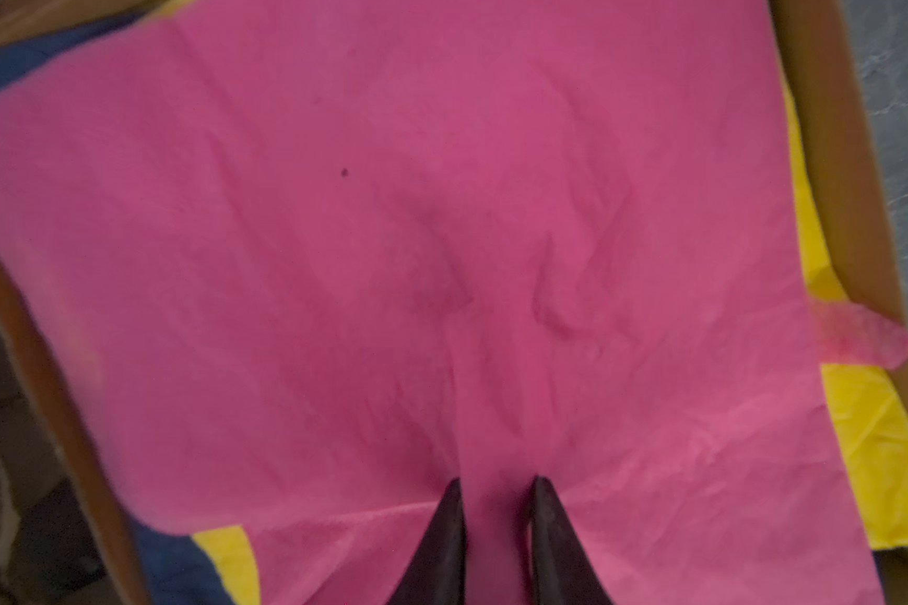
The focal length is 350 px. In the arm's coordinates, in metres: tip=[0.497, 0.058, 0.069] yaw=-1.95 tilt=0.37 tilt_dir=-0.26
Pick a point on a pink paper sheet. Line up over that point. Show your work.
Pink paper sheet: pixel (390, 245)
Going straight down, the gripper lands at: (495, 498)
Offset right in the picture ≈ -0.027 m
Offset up in the picture ≈ 0.063 m
Picture right, in the arm's axes = (cos(yaw), sin(yaw)) = (cos(-1.95), sin(-1.95)) = (-0.370, -0.929)
Picture up, in the arm's axes = (-sin(yaw), cos(yaw)) = (0.929, -0.370)
Move = offset right × picture right + offset up × picture up = -0.027 × (-0.370, -0.929) + 0.063 × (0.929, -0.370) = (0.069, 0.002) m
Goal = tip + move = (0.497, 0.058) + (0.069, 0.002) = (0.566, 0.060) m
Length of the move = √(0.069² + 0.002²) = 0.069 m
Lined up before the move (within 0.02 m)? 0.069 ≥ 0.02, so no
